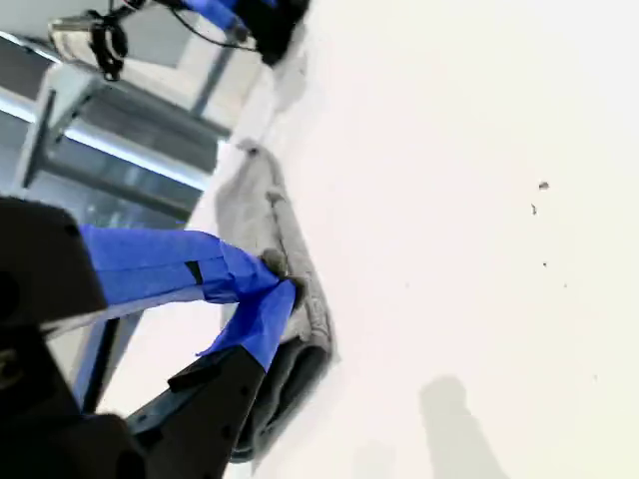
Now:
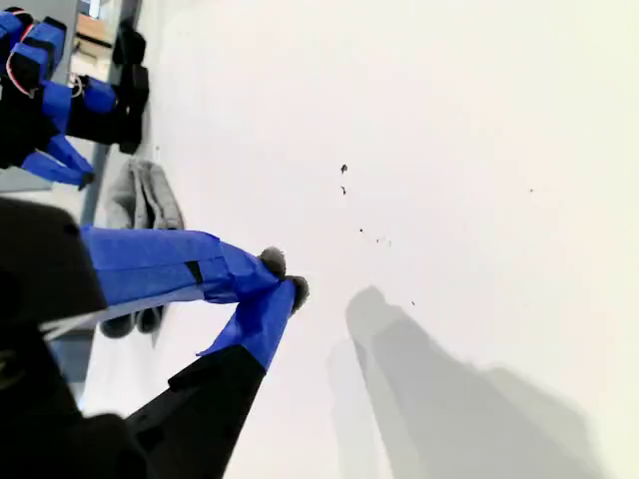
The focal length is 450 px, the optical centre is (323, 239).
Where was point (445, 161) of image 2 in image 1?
out of view
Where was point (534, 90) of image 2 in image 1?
out of view
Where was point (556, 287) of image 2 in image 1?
out of view
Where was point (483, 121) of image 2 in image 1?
out of view
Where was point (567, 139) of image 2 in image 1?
out of view
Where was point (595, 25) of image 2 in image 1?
out of view
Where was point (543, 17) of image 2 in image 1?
out of view
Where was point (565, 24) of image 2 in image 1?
out of view
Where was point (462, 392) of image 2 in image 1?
out of view
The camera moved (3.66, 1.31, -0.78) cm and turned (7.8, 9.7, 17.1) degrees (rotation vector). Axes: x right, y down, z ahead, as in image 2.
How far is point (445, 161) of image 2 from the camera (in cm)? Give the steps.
In image 1: out of view, so can't triangulate
Depth ~ 12.4 cm
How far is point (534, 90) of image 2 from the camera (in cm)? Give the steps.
In image 1: out of view, so can't triangulate
Depth ~ 10.3 cm
